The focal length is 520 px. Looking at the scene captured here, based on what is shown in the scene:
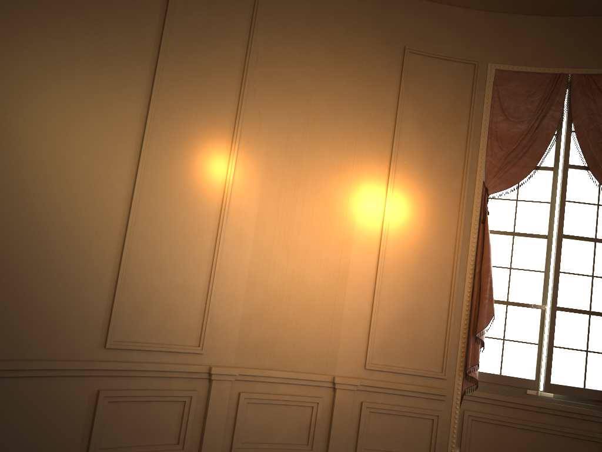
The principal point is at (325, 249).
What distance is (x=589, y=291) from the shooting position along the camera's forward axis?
441 centimetres

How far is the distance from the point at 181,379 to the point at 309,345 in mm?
1023

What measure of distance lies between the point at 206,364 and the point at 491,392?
2445 millimetres

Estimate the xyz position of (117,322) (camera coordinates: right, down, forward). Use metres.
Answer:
(-1.34, 0.47, 3.38)

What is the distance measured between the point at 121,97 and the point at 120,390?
1893 mm

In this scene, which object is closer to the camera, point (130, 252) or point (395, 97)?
point (130, 252)

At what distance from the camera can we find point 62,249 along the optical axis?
3.10 m

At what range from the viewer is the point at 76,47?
312 centimetres

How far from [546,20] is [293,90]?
2.41 meters

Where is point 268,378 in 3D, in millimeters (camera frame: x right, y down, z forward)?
(-435, 980, 3996)

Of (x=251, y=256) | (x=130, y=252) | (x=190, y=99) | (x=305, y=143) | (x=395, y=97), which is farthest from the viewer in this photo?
(x=395, y=97)

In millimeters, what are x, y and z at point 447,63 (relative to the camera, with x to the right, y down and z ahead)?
(1095, -1661, 4655)

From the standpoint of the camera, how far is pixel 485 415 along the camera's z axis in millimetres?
4485

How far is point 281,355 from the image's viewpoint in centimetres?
407

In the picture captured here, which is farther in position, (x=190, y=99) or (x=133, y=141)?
(x=190, y=99)

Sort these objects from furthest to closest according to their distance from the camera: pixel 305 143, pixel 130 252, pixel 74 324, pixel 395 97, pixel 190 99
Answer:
pixel 395 97 → pixel 305 143 → pixel 190 99 → pixel 130 252 → pixel 74 324

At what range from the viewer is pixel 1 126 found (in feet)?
9.15

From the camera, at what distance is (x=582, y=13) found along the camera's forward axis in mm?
4582

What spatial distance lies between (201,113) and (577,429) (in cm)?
392

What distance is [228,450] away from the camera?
152 inches

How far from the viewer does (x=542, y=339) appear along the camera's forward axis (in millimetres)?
4475

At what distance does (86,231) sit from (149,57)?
124 cm

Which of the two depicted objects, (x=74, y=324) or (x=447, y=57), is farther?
(x=447, y=57)
